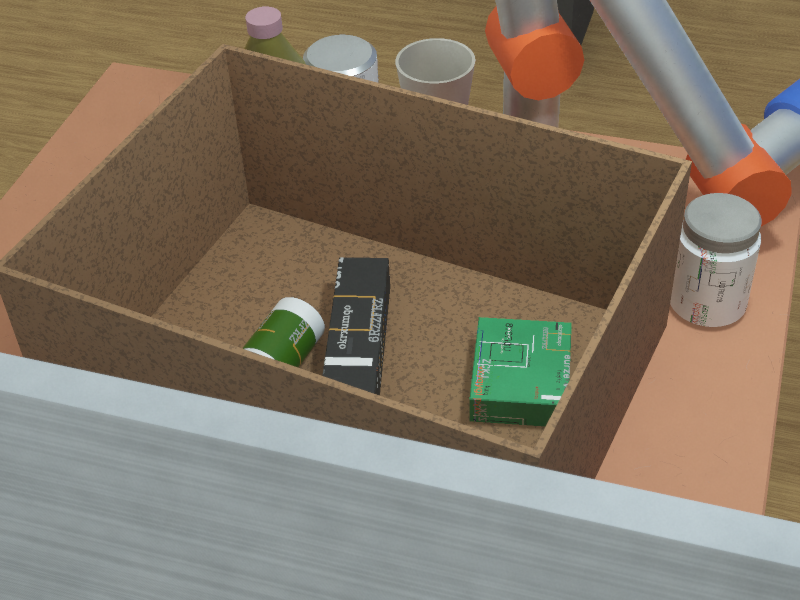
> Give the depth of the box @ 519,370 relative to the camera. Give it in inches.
38.1 inches.
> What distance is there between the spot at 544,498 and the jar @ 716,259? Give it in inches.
20.9 inches.
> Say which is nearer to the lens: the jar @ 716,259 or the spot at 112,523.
The spot at 112,523.
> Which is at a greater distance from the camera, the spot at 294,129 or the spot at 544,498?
The spot at 294,129.
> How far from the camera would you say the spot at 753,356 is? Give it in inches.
39.8 inches.
